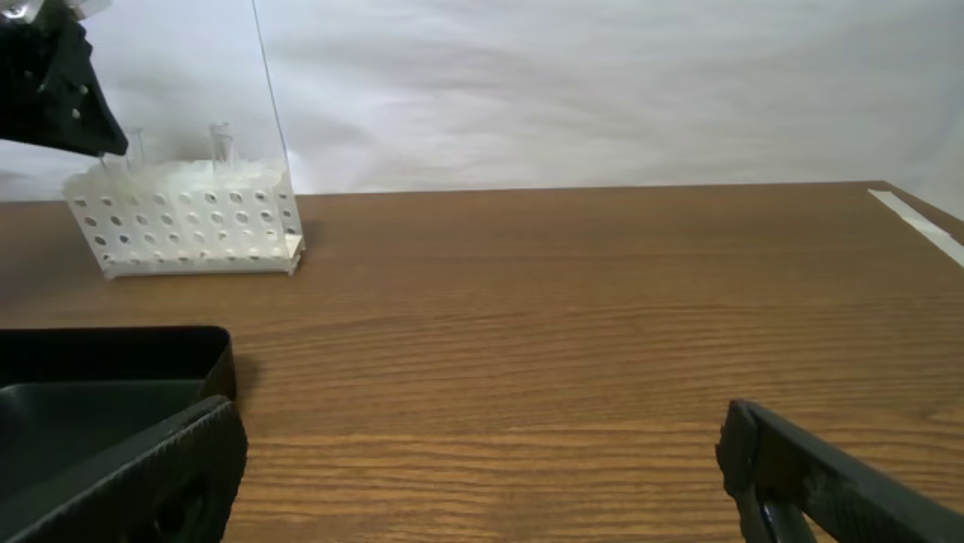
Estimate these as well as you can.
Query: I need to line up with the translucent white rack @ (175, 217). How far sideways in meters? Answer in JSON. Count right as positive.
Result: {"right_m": -0.281}
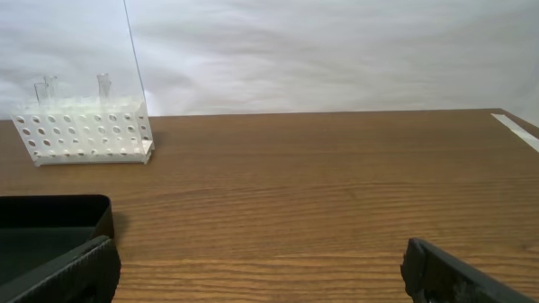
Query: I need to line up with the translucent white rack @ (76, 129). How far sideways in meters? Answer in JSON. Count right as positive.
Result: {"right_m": -0.283}
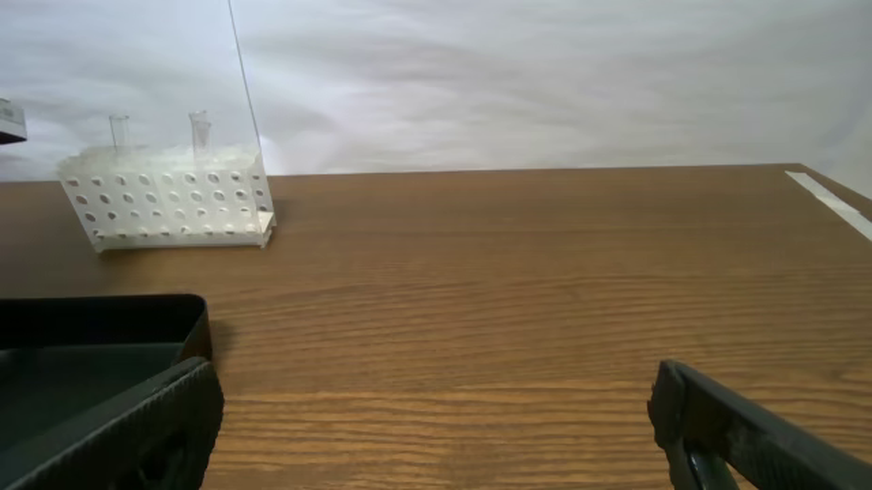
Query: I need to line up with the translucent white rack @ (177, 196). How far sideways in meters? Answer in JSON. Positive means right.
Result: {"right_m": -0.262}
